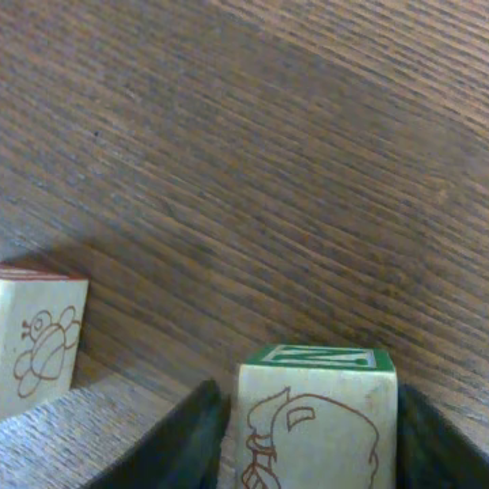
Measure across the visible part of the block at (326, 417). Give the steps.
Actual span ≈ 2.9 cm
Opposite edges: (235, 417), (395, 417)
Span in the image = 395 − 235 = 160 px
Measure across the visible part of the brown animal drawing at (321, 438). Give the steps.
Actual span ≈ 2.4 cm
Opposite edges: (247, 438), (378, 438)
Span in the image = 378 − 247 = 131 px
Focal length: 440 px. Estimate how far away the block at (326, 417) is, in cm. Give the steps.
Depth = focal length × actual span ÷ span in the image = 440 × 2.9 ÷ 160 = 8.0 cm
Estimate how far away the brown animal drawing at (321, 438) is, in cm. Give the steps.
Depth = focal length × actual span ÷ span in the image = 440 × 2.4 ÷ 131 = 8.1 cm
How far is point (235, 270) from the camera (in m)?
0.12
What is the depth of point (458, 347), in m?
0.11
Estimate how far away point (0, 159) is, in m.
0.12
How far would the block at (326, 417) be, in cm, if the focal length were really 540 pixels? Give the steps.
Depth = focal length × actual span ÷ span in the image = 540 × 2.9 ÷ 160 = 9.8 cm
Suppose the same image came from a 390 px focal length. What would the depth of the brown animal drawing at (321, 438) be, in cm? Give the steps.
Depth = focal length × actual span ÷ span in the image = 390 × 2.4 ÷ 131 = 7.1 cm
